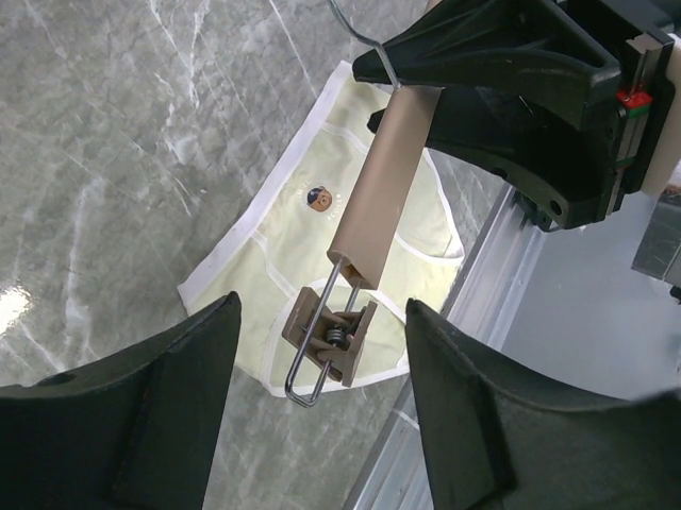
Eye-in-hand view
The cloth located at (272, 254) lies ahead of the gripper tips, along the gripper axis, by 131 mm.
In the photo, the cloth is found to the left of the gripper.
